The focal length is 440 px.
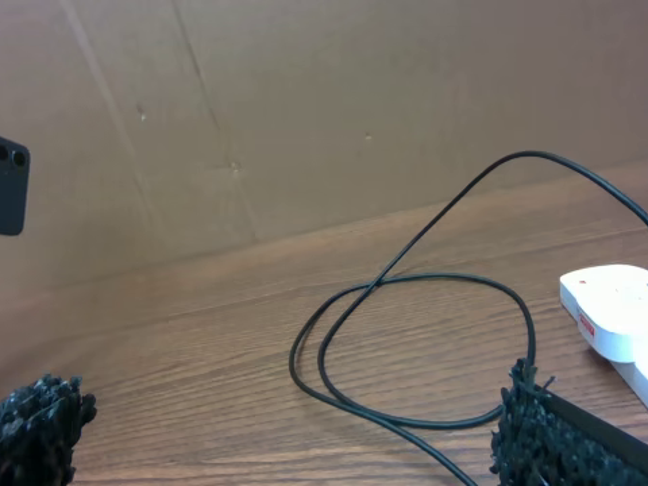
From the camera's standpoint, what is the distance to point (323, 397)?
0.34 meters

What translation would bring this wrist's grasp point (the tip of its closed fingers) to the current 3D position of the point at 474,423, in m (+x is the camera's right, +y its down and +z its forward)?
(0.107, 0.086, 0.205)

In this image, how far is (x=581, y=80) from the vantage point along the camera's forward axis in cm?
54.9

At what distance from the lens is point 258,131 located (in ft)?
1.96

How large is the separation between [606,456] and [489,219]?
503mm

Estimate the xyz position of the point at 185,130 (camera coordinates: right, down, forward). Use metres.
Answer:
(-0.194, -0.158, 0.600)

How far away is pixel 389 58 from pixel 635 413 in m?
0.44

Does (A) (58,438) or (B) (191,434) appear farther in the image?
(B) (191,434)

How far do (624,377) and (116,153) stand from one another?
0.63 meters

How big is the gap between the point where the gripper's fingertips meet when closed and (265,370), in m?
0.32

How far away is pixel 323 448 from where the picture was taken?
12.21 inches

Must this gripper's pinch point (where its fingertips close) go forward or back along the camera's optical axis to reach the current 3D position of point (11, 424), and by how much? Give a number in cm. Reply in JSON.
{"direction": "back", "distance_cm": 2.7}

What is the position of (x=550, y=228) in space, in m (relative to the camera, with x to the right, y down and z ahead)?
(0.244, -0.015, 0.489)

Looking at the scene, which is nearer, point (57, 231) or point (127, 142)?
point (127, 142)

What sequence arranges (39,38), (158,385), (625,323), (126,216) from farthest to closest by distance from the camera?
(126,216) > (39,38) > (158,385) > (625,323)

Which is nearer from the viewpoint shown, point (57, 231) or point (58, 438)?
point (58, 438)

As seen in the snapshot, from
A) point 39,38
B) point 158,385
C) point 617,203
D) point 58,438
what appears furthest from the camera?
point 39,38

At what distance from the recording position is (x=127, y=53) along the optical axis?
558mm

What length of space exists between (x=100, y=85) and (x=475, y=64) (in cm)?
49.2

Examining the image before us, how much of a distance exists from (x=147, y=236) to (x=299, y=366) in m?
0.40

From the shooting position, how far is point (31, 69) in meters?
0.57

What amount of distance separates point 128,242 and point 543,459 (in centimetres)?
69.0

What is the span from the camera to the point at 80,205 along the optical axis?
2.146ft

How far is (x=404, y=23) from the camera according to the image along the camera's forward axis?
530mm

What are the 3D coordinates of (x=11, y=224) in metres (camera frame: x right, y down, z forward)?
(-0.247, -0.014, 0.328)

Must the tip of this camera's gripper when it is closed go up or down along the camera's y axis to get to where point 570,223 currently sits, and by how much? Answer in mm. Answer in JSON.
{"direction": "up", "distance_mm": 56}

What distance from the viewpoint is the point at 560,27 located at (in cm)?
52.5
